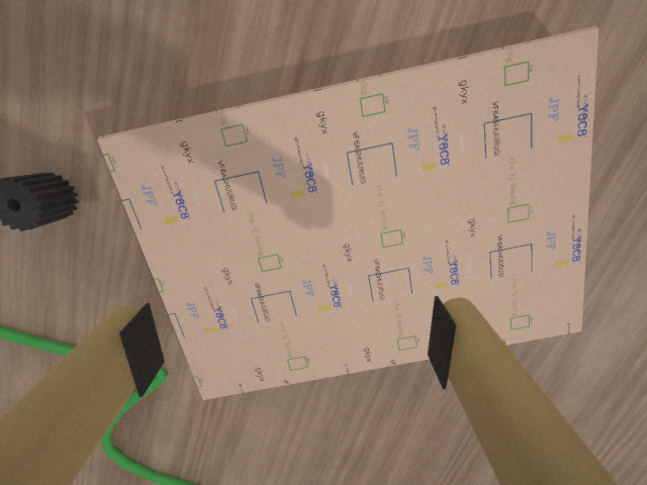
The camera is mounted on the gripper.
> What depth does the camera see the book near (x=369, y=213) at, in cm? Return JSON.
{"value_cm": 15.2}
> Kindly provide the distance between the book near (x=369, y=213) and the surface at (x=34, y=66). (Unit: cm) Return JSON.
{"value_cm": 17.1}
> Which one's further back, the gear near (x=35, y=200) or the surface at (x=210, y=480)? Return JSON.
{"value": "surface at (x=210, y=480)"}
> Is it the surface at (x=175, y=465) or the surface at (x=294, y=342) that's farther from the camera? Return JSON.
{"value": "surface at (x=175, y=465)"}
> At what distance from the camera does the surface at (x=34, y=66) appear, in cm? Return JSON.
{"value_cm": 15.0}
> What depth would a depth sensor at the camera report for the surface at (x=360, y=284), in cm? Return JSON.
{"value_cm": 16.3}
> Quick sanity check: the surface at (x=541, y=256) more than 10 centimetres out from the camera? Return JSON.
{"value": true}
